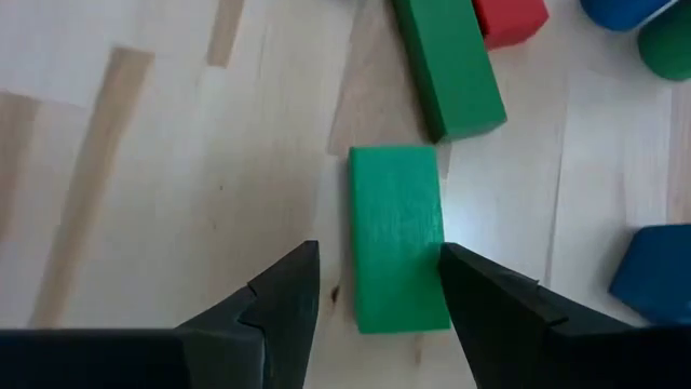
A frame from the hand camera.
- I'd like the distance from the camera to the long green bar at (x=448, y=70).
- 12.1 cm
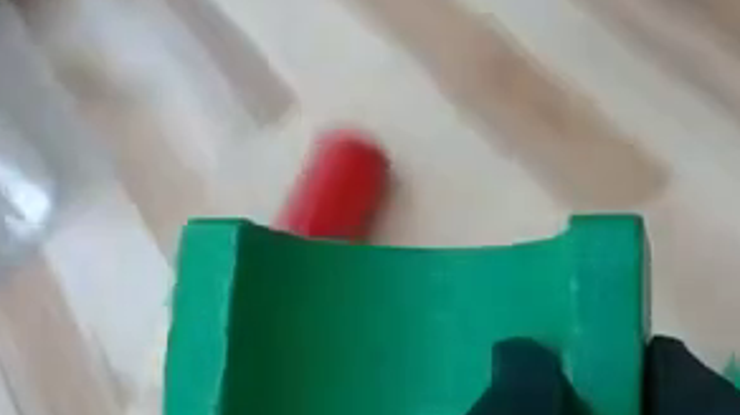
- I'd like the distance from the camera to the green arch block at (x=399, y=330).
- 11.7 cm
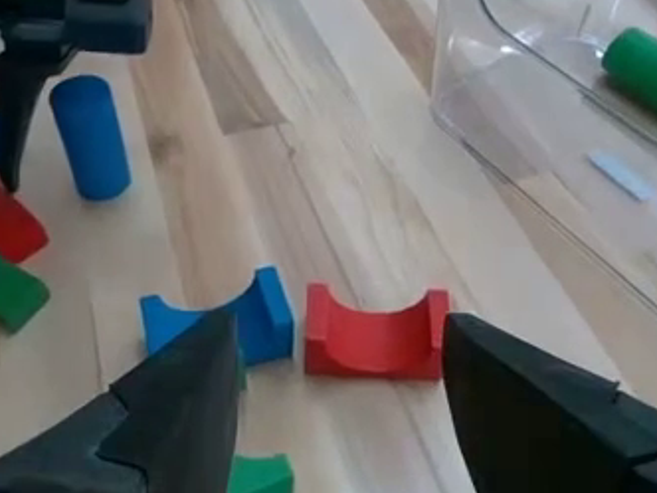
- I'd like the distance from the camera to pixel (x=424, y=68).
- 41.9 cm
